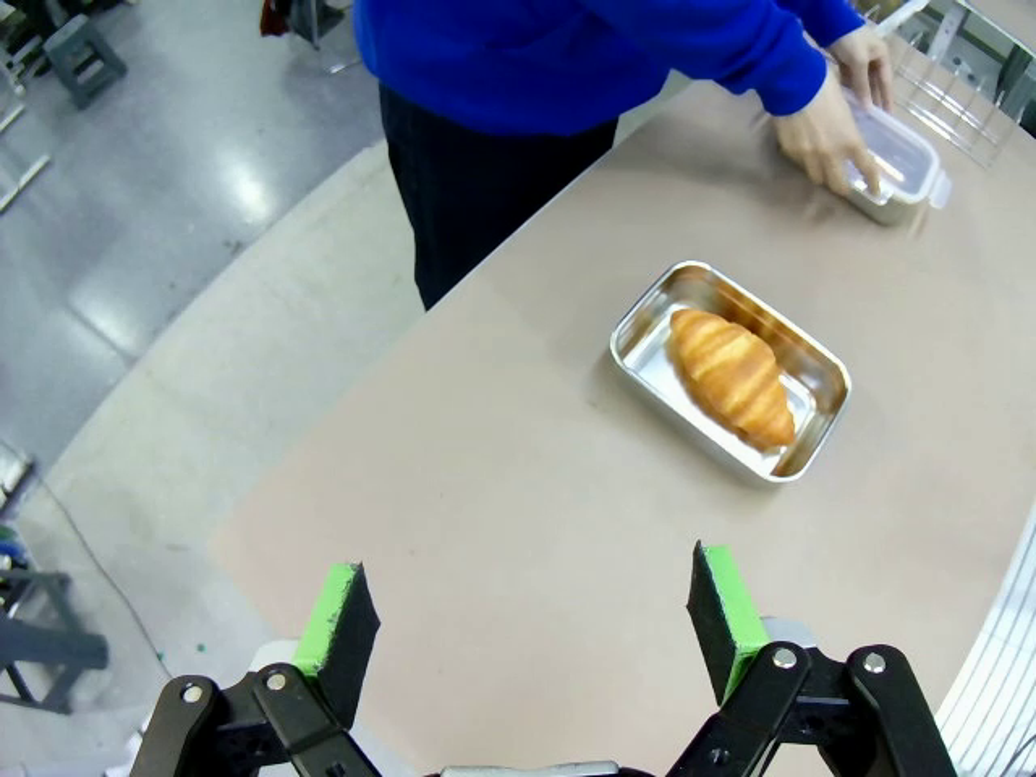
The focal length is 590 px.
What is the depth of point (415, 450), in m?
0.482
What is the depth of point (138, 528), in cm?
138.8
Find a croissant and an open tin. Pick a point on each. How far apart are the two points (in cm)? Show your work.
Croissant: at (732, 377), depth ≈ 45.4 cm
Open tin: at (648, 324), depth ≈ 50.6 cm
Gap across the image ≈ 7.6 cm
Depth gap = 50.6 - 45.4 = 5.2 cm
Total distance = √(gap across the image² + depth gap²) = √(7.6² + 5.2²) = 9.2 cm
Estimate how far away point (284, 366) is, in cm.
154.3
